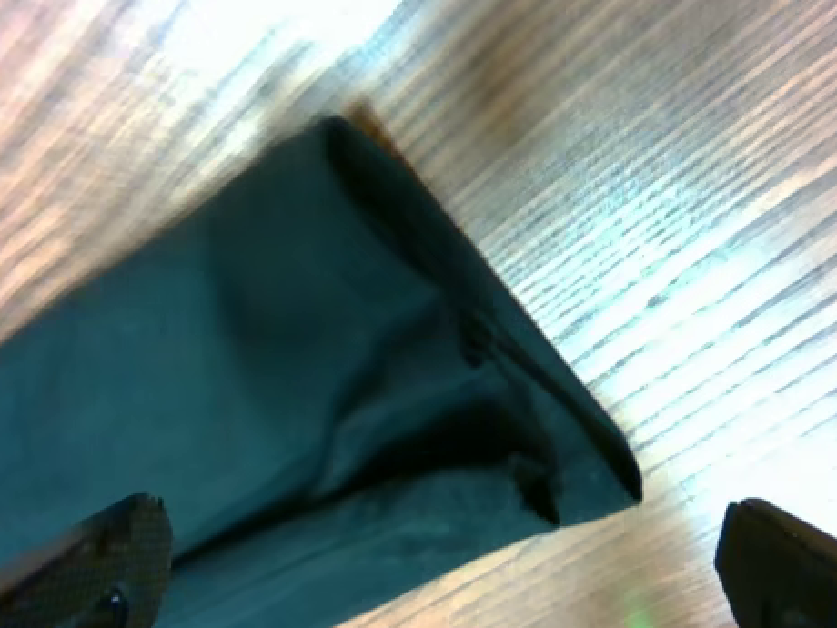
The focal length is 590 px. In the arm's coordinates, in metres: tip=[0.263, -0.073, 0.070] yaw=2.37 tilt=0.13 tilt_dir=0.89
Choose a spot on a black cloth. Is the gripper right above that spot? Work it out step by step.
Black cloth: pixel (297, 375)
Spot straight below the gripper: (442, 291)
Offset right in the image: about -0.044 m
Offset up in the image: about -0.028 m
Image right, in the arm's axes = (cos(yaw), sin(yaw)) = (cos(2.37), sin(2.37)) = (-0.717, 0.697)
Image up, in the arm's axes = (-sin(yaw), cos(yaw)) = (-0.697, -0.717)
Move = offset right * image right + offset up * image up = -0.044 * (-0.717, 0.697) + (-0.028) * (-0.697, -0.717) = (0.051, -0.011) m
Target = tip + move = (0.263, -0.073) + (0.051, -0.011) = (0.314, -0.084) m
Length of the move = sqrt(0.051^2 + (-0.011)^2) = 0.052 m
Lined up (within 0.02 m)? 0.052 >= 0.02, so no
